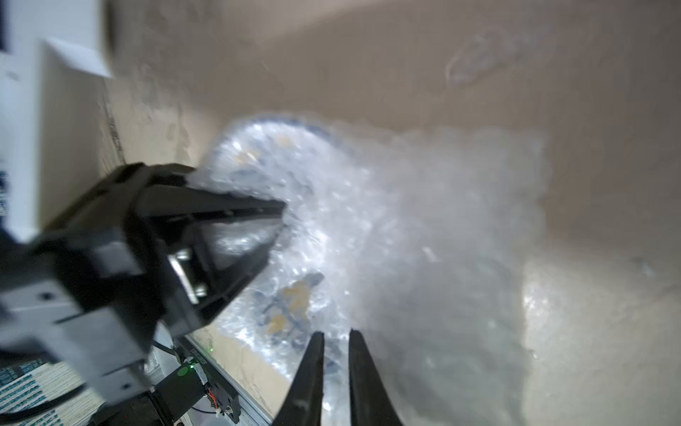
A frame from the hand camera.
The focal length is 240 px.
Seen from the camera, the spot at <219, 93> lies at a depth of 18.2 centimeters.
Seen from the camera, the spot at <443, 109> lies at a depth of 10.2 centimeters.
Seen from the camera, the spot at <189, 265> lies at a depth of 10.7 centimeters.
